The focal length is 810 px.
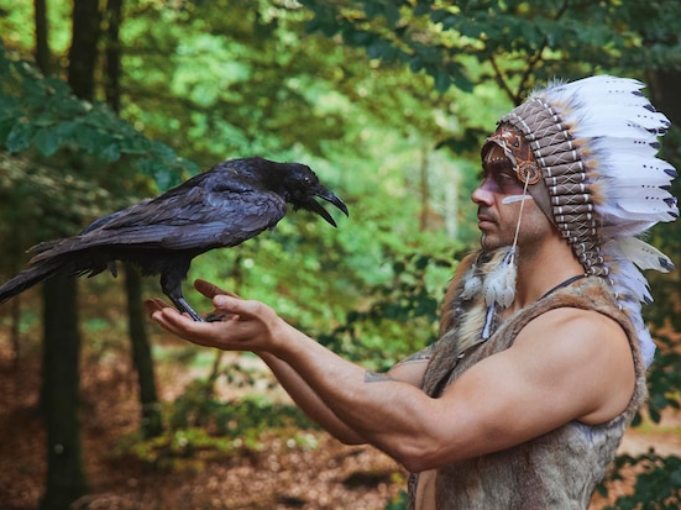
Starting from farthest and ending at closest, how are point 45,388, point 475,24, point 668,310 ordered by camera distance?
1. point 45,388
2. point 668,310
3. point 475,24

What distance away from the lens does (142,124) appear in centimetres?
841

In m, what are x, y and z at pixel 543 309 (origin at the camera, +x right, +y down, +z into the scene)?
(0.52, 0.14, 2.05)

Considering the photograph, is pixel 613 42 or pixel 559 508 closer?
pixel 559 508

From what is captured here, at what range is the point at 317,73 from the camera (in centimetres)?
762

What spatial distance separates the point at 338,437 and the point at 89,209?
13.8 feet

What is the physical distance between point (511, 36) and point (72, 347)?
5.52 metres

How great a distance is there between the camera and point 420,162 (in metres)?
14.4

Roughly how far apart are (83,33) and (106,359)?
8.23m

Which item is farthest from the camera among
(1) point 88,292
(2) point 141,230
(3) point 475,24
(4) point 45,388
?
(1) point 88,292

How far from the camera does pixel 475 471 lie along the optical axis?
211 cm

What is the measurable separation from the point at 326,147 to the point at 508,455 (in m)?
6.65

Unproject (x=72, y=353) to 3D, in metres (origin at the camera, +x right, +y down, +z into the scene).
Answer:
(-2.57, 0.95, 7.81)

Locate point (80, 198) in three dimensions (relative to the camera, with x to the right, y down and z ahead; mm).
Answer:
(-1988, -436, 6241)

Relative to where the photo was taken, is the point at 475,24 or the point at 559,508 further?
the point at 475,24

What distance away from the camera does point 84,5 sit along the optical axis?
7.03 m

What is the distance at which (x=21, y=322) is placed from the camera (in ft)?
43.9

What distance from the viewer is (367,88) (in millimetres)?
7891

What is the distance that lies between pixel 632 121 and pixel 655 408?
263 cm

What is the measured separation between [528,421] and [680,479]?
2395 millimetres

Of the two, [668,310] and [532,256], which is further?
[668,310]

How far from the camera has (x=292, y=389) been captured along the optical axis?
237 centimetres

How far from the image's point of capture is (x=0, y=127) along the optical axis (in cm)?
353
